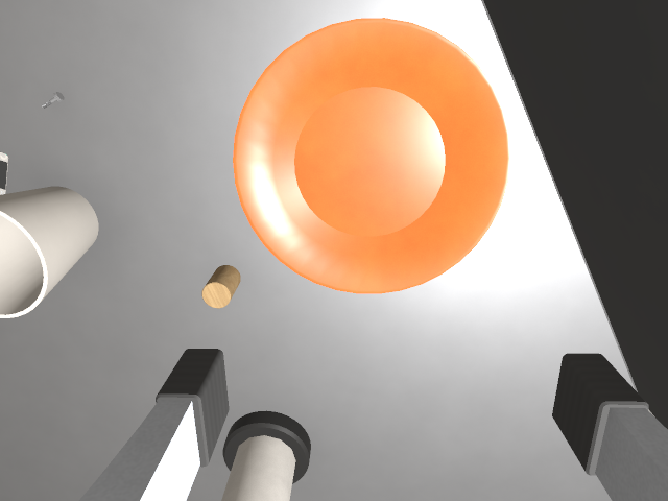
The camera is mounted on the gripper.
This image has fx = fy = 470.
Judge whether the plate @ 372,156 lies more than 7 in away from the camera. yes
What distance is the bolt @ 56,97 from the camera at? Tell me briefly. Roughly 14.4 in.
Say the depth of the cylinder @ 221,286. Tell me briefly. About 15.2 in.
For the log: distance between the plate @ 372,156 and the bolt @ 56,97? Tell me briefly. Just about 9.9 in.
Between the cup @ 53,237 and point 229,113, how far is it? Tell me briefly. Roughly 6.3 in in a straight line.
